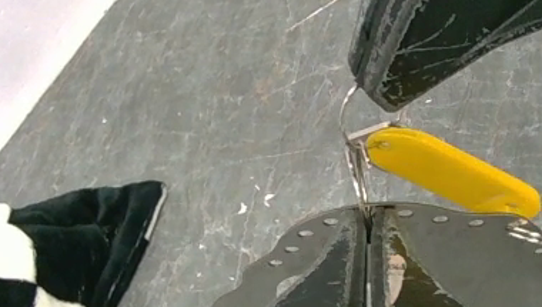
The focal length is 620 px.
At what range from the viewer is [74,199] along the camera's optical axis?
0.596 m

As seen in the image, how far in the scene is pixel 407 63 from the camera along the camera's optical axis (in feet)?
0.397

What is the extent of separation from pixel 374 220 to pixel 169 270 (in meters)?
0.427

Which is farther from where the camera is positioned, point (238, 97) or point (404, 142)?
point (238, 97)

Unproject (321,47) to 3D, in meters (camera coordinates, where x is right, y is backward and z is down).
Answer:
(0.051, -0.611, -0.105)

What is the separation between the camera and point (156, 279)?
1.772 ft

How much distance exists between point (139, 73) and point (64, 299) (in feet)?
0.975

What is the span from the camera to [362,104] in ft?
1.788

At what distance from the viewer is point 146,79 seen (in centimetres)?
70.6

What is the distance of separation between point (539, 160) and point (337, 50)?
23.7cm

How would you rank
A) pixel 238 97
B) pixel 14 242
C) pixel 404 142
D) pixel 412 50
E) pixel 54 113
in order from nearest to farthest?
pixel 412 50
pixel 404 142
pixel 14 242
pixel 238 97
pixel 54 113

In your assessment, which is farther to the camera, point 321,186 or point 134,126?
point 134,126

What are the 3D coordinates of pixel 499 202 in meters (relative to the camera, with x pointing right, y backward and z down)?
(0.062, -0.161, 0.013)

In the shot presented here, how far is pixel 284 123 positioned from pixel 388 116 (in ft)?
0.334

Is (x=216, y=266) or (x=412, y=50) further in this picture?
(x=216, y=266)

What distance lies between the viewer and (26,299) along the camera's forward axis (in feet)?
1.539

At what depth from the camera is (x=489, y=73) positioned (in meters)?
0.501

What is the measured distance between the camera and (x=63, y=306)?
1.620ft

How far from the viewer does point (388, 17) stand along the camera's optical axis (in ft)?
0.377

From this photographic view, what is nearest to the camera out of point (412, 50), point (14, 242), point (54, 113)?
point (412, 50)

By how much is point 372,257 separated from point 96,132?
613 millimetres

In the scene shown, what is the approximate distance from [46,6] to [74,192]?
12.14 inches

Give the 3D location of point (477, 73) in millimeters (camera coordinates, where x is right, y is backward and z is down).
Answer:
(176, -507, -69)
